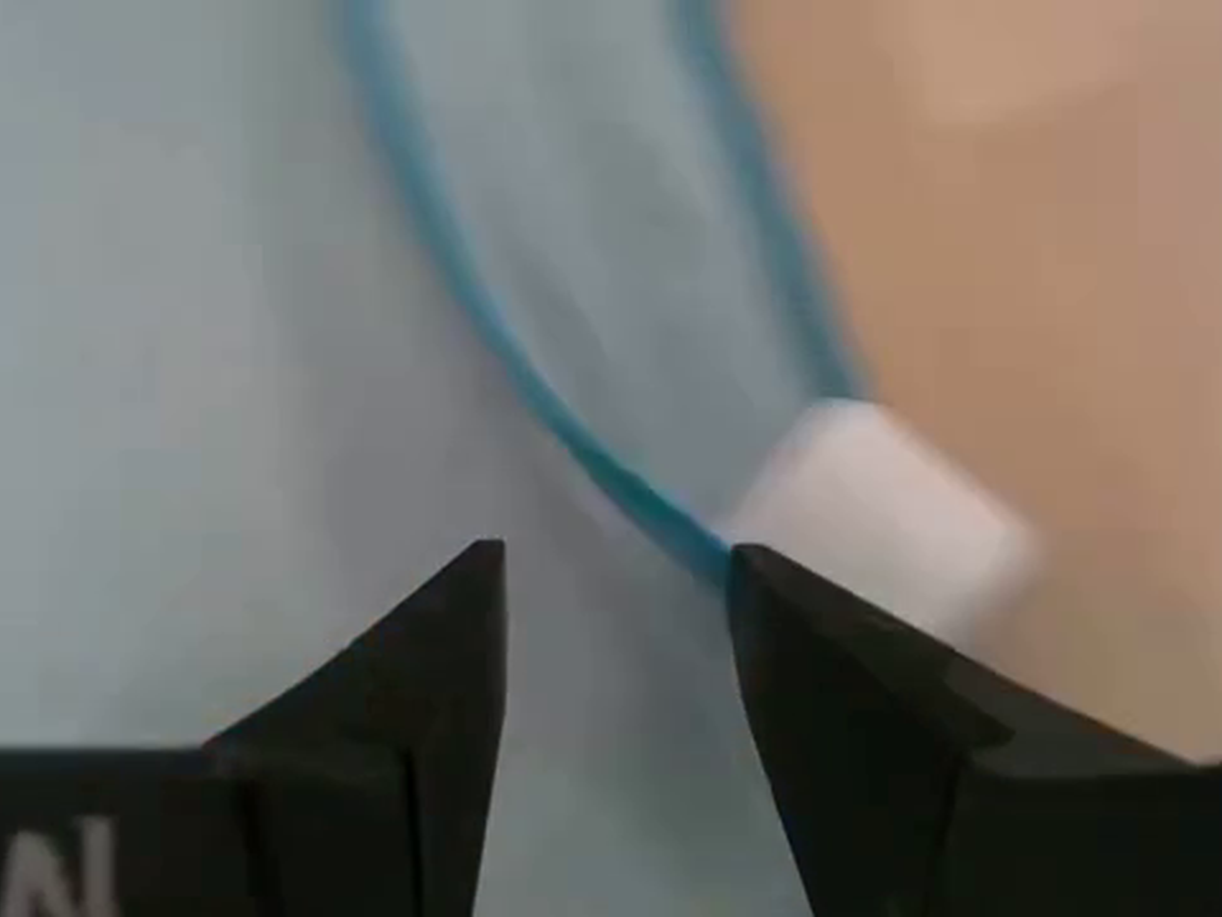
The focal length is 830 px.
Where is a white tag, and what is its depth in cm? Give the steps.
Location: (864, 505)
Opposite edges: (775, 452), (997, 606)
Apparent span = sqrt((997 - 775)^2 + (606 - 452)^2) = 270 px
Actual span: about 4.6 cm
Depth = focal length * actual span / apparent span = 830 * 4.6 / 270 = 14.1 cm
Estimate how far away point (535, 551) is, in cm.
14.8
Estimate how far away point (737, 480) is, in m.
0.15
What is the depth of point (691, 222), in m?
0.16
